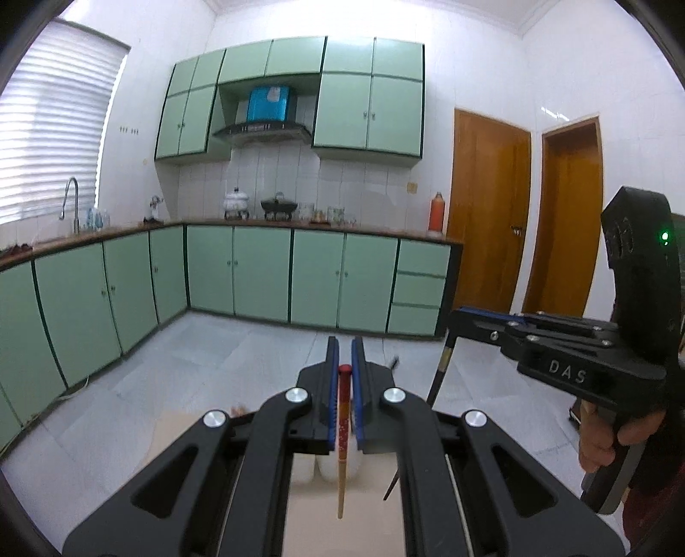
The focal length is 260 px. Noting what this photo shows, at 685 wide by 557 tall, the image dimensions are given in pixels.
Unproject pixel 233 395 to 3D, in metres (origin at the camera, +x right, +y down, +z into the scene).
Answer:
(-0.553, 0.572, 1.146)

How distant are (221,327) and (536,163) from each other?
10.514ft

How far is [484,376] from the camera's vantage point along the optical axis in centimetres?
145.9

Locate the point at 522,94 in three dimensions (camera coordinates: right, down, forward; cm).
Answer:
(185.1, -194.1, 173.3)

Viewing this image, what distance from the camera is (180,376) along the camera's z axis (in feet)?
3.874

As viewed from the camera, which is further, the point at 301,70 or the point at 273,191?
the point at 273,191

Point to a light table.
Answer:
[338, 531]

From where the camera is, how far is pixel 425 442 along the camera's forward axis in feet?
0.198

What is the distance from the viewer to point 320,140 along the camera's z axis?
65.67 inches

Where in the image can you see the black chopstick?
(439, 377)

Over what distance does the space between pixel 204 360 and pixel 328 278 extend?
99.5 centimetres

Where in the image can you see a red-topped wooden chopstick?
(342, 432)

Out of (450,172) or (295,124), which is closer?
(295,124)

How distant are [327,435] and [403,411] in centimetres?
2.4

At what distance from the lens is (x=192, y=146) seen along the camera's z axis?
171.3 centimetres

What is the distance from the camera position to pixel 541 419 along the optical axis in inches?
39.96

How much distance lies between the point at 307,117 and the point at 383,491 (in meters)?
2.509

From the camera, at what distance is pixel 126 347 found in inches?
45.96

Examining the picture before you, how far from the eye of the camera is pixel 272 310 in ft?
6.332
